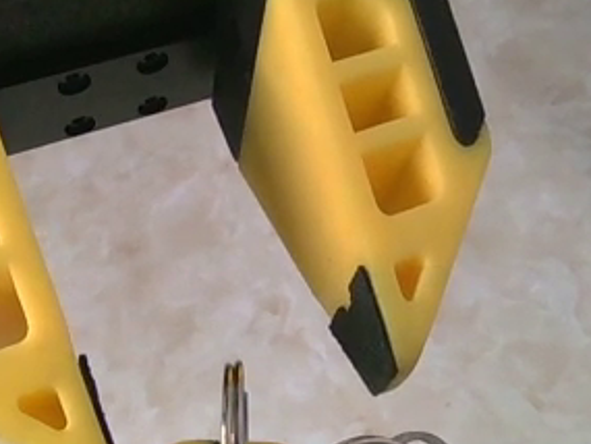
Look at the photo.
In this image, the depth of pixel [345, 135] is roughly 119 mm.
The camera is separated from pixel [401, 322] by 118 mm.
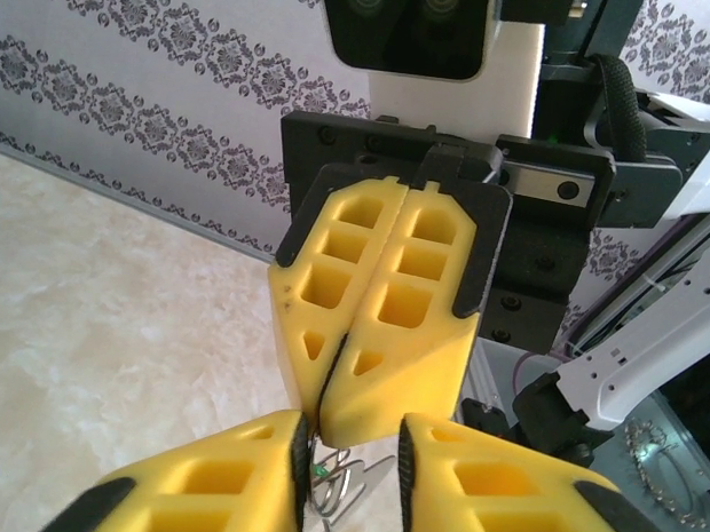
In this image, the depth of pixel [239, 356] is roughly 481 mm.
The camera is separated from pixel [465, 190] by 116 mm.
